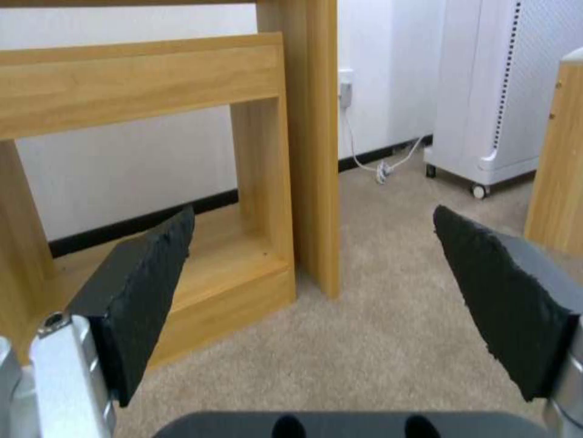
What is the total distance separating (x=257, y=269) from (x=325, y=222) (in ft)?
0.62

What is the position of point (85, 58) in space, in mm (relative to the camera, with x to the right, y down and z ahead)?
(-322, -184, 451)

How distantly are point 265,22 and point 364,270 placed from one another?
1.959 feet

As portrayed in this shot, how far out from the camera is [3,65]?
0.41 metres

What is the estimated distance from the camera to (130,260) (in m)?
0.09

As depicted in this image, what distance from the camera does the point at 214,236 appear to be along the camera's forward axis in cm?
87.1

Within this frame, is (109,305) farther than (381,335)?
No

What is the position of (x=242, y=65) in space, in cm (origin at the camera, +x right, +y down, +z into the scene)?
(-9.9, -22.0, 56.6)

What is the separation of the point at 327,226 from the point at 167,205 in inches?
29.24

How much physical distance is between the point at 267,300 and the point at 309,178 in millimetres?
251

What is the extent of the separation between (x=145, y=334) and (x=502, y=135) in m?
1.33

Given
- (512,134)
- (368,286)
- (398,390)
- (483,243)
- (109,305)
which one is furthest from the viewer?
(512,134)

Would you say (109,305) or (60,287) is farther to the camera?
(60,287)

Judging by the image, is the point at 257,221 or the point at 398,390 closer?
the point at 398,390

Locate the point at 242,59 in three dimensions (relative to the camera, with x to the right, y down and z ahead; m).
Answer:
(-0.098, -0.227, 0.564)

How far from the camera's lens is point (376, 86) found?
5.085ft

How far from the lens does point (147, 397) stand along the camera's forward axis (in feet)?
1.92

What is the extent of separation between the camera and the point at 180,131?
1119 millimetres

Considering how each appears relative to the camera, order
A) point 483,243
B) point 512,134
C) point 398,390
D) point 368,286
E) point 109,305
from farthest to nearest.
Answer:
point 512,134, point 368,286, point 398,390, point 483,243, point 109,305

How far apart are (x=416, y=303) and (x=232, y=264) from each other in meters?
0.47

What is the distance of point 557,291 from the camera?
0.07 metres

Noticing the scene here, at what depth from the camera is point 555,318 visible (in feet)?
0.23

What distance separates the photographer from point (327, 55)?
1.923 ft
